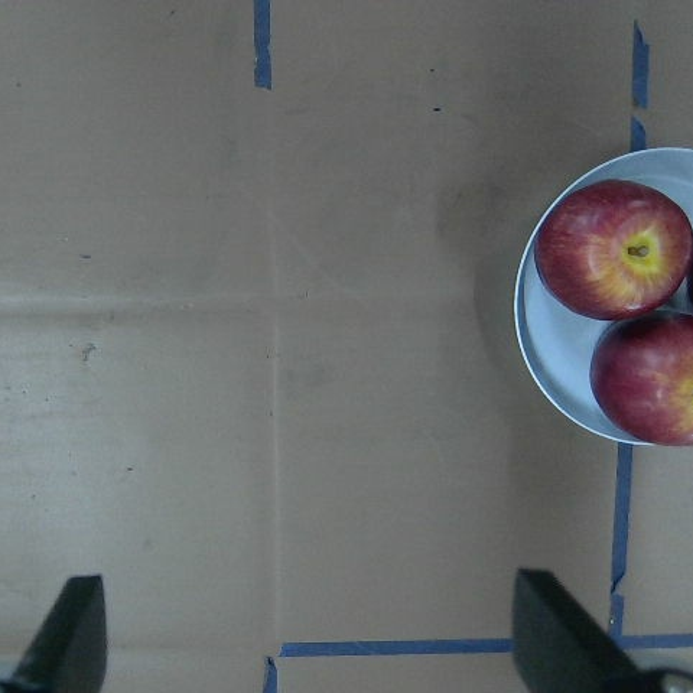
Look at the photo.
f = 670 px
- To bring the apple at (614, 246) to the middle of the view, should the viewport pan left or right?
- right
- Swinging the camera to the right, is the apple lost from view later or earlier than the middle of the current shot?
- later
- Which way should the camera pan to push the plate at (559, 338) out of the frame as quickly as possible: right or left?
- left
